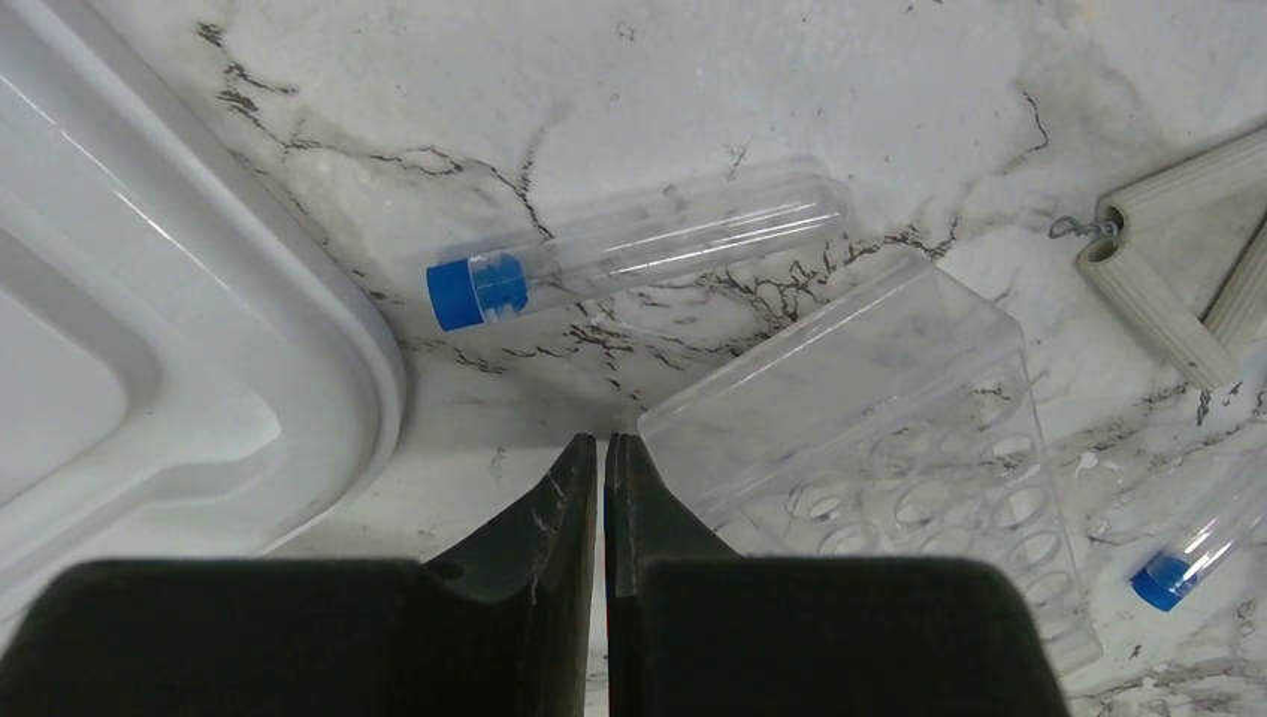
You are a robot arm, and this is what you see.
depth of the white lid at pixel (203, 372) -> 11.7 cm
Planning a pinch grasp on the blue cap at pixel (1158, 583): how wide is it? -> 1.9 cm
distance from the white lid at pixel (203, 372) to the blue cap at pixel (1158, 583)? -> 29.7 cm
